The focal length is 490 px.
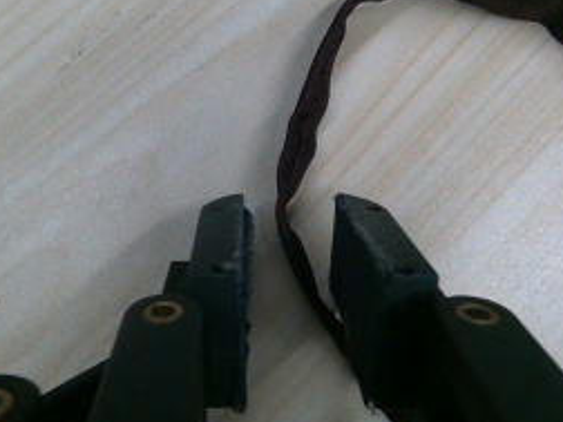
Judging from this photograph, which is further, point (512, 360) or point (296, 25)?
point (296, 25)

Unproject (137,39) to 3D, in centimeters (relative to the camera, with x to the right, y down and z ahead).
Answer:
(-3.6, -4.3, 11.9)

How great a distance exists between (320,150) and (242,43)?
0.033 metres

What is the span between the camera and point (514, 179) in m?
0.119

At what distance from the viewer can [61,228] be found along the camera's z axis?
11.2cm

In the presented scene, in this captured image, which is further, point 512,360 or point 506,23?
point 506,23

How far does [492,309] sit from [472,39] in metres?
0.077

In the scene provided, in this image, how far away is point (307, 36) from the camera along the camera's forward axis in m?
0.121

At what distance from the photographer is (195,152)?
0.380 ft

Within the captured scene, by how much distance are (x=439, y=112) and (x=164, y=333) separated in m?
0.087

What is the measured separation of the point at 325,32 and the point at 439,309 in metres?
0.078

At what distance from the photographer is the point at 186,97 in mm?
117

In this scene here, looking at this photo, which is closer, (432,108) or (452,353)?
(452,353)

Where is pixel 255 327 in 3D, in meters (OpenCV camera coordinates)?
(-0.006, 0.027, 0.111)

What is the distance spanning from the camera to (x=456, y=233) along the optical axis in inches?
4.58

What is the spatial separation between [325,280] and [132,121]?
0.060m

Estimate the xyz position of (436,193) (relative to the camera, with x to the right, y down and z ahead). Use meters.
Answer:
(0.036, -0.004, 0.117)

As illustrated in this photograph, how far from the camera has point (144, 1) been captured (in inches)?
4.72

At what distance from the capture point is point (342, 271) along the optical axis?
0.296ft

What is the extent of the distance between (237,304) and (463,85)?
0.271 ft

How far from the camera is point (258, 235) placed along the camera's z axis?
0.114 m
